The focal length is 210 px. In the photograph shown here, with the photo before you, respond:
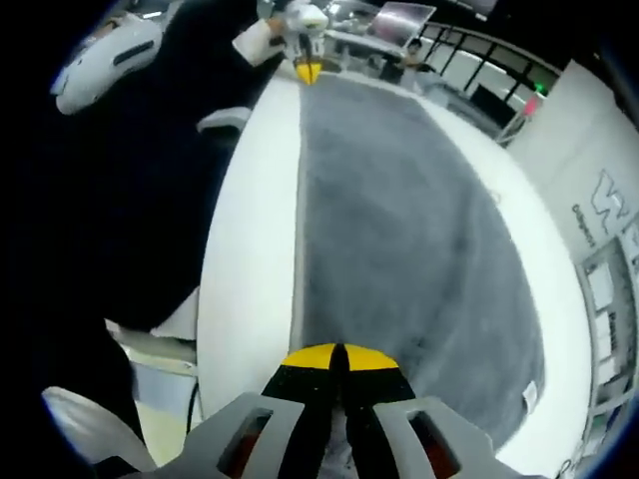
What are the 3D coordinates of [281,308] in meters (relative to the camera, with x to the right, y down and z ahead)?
(-0.031, 0.035, 0.118)

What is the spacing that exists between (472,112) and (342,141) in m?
2.526

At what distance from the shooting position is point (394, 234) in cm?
17.1

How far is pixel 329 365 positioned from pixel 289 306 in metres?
0.046

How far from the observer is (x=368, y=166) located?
21.0 cm

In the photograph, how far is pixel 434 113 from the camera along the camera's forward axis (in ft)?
1.603

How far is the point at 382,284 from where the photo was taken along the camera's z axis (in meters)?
0.144

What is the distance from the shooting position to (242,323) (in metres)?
0.108

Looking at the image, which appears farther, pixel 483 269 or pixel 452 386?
pixel 483 269

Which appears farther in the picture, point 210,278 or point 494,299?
point 494,299

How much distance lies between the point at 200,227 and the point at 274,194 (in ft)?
0.432

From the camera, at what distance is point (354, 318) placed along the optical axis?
126 millimetres

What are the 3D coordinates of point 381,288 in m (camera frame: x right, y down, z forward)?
(0.033, 0.028, 0.142)

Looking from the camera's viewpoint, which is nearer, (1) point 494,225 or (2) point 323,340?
(2) point 323,340

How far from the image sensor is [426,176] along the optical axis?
240mm

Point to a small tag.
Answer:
[529, 395]

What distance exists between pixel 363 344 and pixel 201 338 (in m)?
0.097

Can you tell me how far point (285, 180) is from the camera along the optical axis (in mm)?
170
